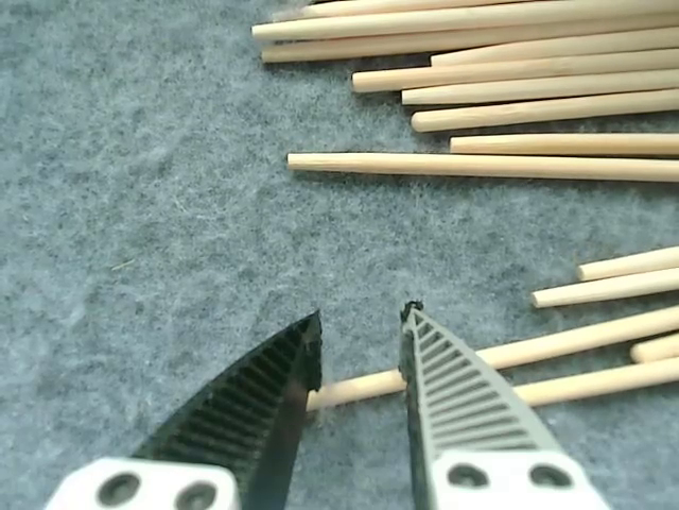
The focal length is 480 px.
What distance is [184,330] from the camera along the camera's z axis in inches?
5.39

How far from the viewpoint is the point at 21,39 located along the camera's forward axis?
0.149 metres

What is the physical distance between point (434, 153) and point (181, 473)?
0.103 meters

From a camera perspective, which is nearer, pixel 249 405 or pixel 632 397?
pixel 249 405

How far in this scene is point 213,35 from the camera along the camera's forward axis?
14.5 cm

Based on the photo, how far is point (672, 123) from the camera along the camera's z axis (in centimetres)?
13.3

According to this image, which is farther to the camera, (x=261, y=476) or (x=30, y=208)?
(x=30, y=208)

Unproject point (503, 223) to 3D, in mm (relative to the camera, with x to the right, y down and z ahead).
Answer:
(46, -8, 133)

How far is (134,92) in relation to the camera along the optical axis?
14.5 centimetres

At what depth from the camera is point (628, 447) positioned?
4.96 inches

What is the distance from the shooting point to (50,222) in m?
0.143

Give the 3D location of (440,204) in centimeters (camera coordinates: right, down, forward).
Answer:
(2.9, -1.4, 13.5)

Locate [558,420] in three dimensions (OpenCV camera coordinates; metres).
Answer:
(0.058, 0.044, 0.128)

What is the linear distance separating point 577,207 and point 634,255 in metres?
0.019

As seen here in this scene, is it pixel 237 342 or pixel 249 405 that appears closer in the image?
pixel 249 405

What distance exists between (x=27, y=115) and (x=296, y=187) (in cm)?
8.7

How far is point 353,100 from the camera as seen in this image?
140mm

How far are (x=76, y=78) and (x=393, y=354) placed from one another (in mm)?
126

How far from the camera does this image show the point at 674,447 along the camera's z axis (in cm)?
12.5

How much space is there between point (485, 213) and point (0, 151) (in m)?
0.146

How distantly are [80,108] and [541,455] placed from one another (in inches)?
5.95
